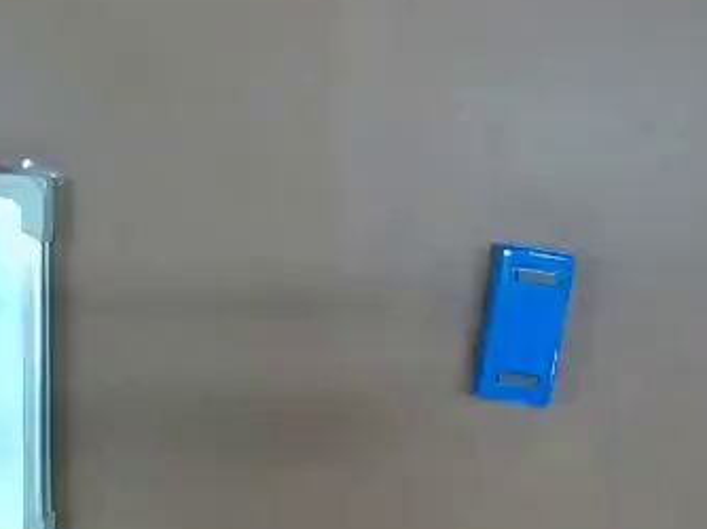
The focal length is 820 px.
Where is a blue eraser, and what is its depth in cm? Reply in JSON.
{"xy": [530, 278], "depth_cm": 55.6}
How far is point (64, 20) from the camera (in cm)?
57.3
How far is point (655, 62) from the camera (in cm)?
57.4
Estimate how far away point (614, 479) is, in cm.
60.8
